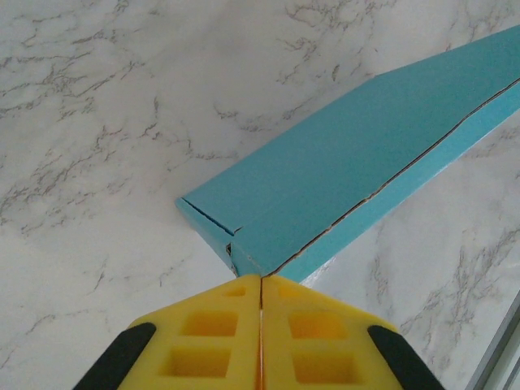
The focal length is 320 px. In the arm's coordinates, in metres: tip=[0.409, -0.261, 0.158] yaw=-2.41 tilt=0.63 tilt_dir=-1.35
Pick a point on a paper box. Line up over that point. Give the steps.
Paper box: pixel (341, 179)
Going straight down, the gripper lands at: (238, 273)
Gap right in the image ≈ 0.041 m
Gap up in the image ≈ 0.037 m
Image right, in the arm's axes = (cos(yaw), sin(yaw)) = (cos(-2.41), sin(-2.41)) = (-0.744, -0.668)
Image up, in the arm's axes = (-sin(yaw), cos(yaw)) = (0.668, -0.744)
Move = gap right × image right + gap up × image up = 0.041 × (-0.744, -0.668) + 0.037 × (0.668, -0.744) = (-0.006, -0.055) m
Goal = tip + move = (0.409, -0.261) + (-0.006, -0.055) = (0.403, -0.316) m
Length of the move = √((-0.006)² + (-0.055)²) = 0.055 m
Already lined up (within 0.02 m)? 0.055 ≥ 0.02, so no
